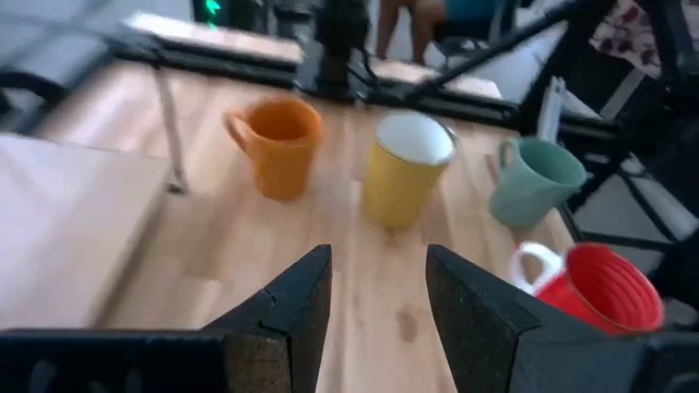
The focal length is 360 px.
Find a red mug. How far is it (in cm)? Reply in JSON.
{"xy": [588, 283], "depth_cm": 36.1}
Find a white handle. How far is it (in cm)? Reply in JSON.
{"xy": [530, 249], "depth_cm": 35.1}
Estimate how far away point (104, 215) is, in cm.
33.2
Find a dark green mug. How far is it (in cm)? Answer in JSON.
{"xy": [542, 180], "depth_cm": 41.4}
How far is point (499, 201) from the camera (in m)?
0.483
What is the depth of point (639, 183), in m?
2.240
